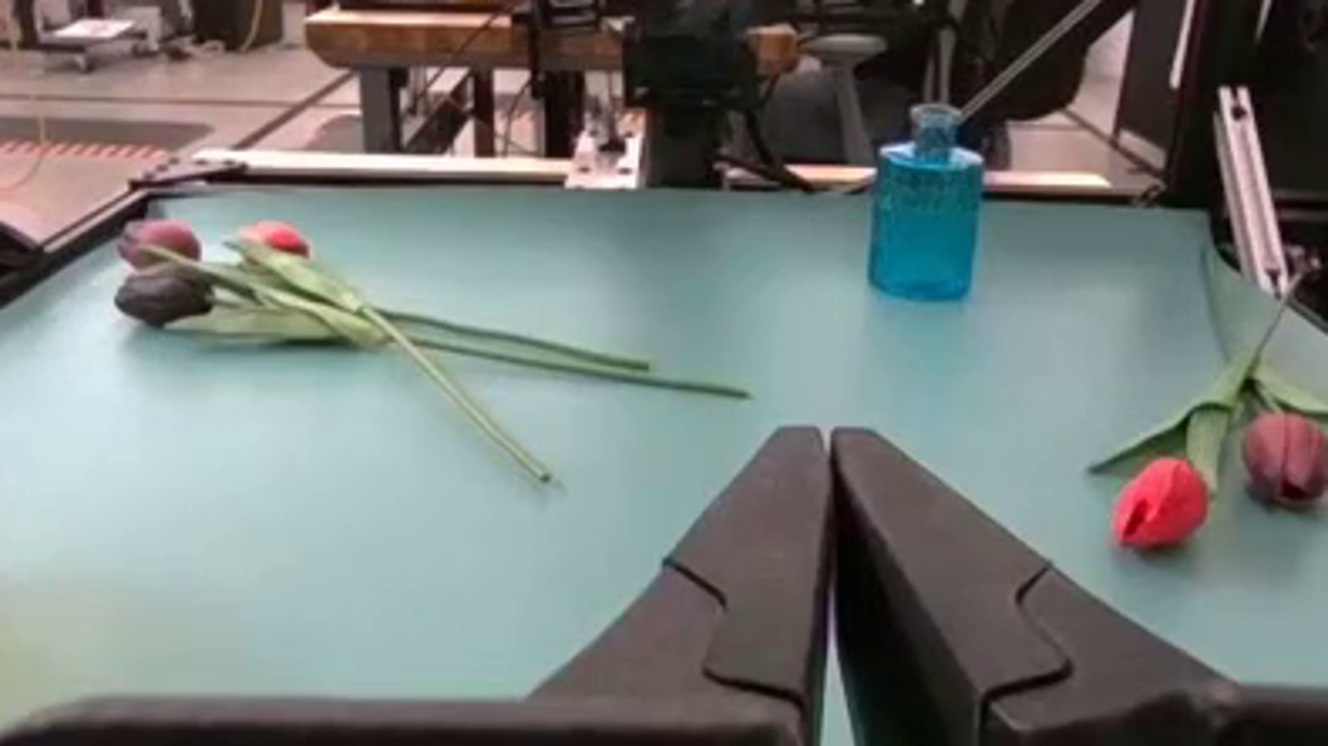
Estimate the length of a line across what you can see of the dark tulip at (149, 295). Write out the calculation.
Real span ≈ 4.6 cm
Edge pixels: (115, 295), (210, 295)
Span in the image = 210 - 115 = 95 px
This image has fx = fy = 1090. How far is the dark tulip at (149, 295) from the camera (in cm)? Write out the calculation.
Distance from the camera = focal length * real span / span in the image = 1090 * 4.6 / 95 = 52.8 cm
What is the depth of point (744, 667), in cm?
6.1
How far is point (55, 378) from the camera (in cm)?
50.8
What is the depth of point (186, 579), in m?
0.373
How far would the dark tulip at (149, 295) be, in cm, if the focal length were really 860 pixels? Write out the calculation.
Distance from the camera = focal length * real span / span in the image = 860 * 4.6 / 95 = 41.6 cm
